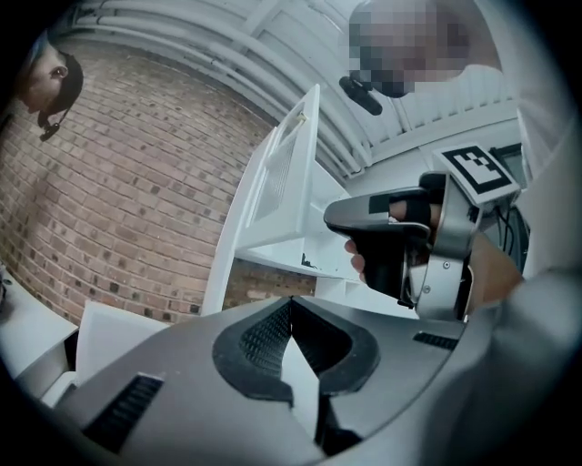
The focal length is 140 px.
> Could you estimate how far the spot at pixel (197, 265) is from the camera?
22.4 inches.
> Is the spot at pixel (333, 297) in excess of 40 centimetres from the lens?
Yes.
